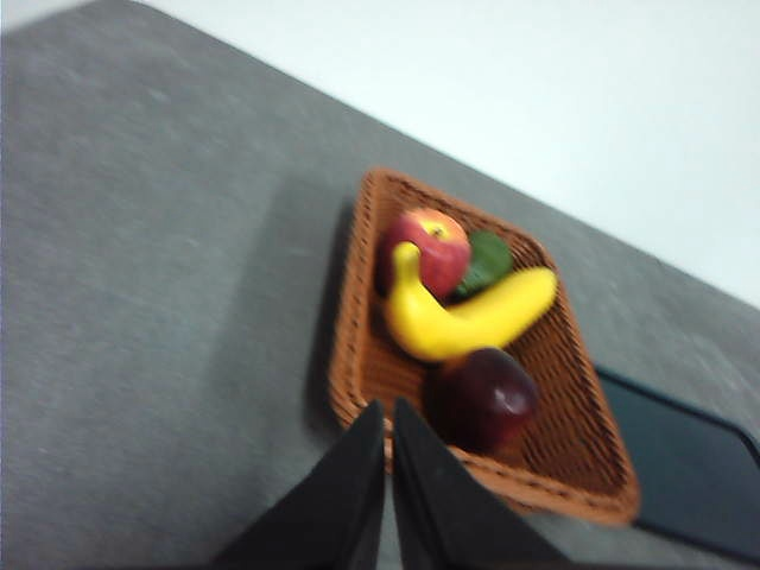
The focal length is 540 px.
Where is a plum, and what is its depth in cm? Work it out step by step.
Pixel: (481, 397)
Opposite edges: (444, 364), (515, 436)
Span in pixels = sqrt((515 - 444)^2 + (436 - 364)^2) = 101 px
Actual span: about 6.0 cm
Distance = focal length * actual span / span in pixels = 540 * 6.0 / 101 = 32.1 cm
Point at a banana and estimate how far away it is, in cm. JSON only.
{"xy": [466, 321], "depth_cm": 37.7}
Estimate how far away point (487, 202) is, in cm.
69.3
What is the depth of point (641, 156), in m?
0.746
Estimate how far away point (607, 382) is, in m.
0.505
